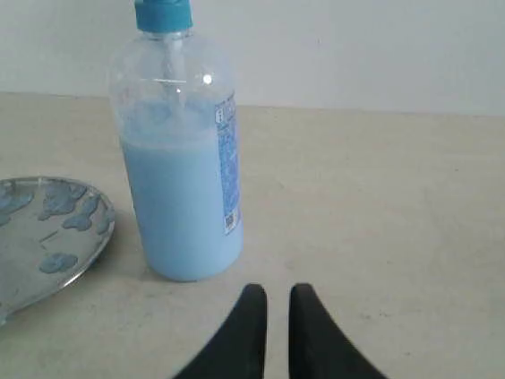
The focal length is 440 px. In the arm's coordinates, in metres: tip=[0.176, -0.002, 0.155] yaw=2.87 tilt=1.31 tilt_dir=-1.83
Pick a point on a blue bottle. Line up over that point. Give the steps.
Blue bottle: at (181, 170)
Spot straight below the gripper: below the picture
Offset right in the picture ≈ -0.071 m
Offset up in the picture ≈ 0.180 m
Picture right, in the arm's axes = (cos(yaw), sin(yaw)) = (cos(2.87), sin(2.87)) = (-0.963, 0.268)
Picture up, in the arm's axes = (-sin(yaw), cos(yaw)) = (-0.268, -0.963)
Move = offset right × picture right + offset up × picture up = -0.071 × (-0.963, 0.268) + 0.180 × (-0.268, -0.963) = (0.020, -0.192) m
New position = tip + move = (0.176, -0.002) + (0.020, -0.192) = (0.196, -0.194) m
Distance to move = √(0.020² + (-0.192)²) = 0.193 m
Lined up already (within 0.02 m)? 0.193 ≥ 0.02, so no
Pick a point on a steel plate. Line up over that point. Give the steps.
Steel plate: at (46, 236)
Spot straight below the gripper: below the picture
Offset right in the picture ≈ -0.218 m
Offset up in the picture ≈ 0.233 m
Picture right, in the arm's axes = (cos(yaw), sin(yaw)) = (cos(2.87), sin(2.87)) = (-0.963, 0.268)
Picture up, in the arm's axes = (-sin(yaw), cos(yaw)) = (-0.268, -0.963)
Move = offset right × picture right + offset up × picture up = -0.218 × (-0.963, 0.268) + 0.233 × (-0.268, -0.963) = (0.147, -0.283) m
New position = tip + move = (0.176, -0.002) + (0.147, -0.283) = (0.323, -0.285) m
Distance to move = √(0.147² + (-0.283)²) = 0.319 m
Lined up already (within 0.02 m)? 0.319 ≥ 0.02, so no
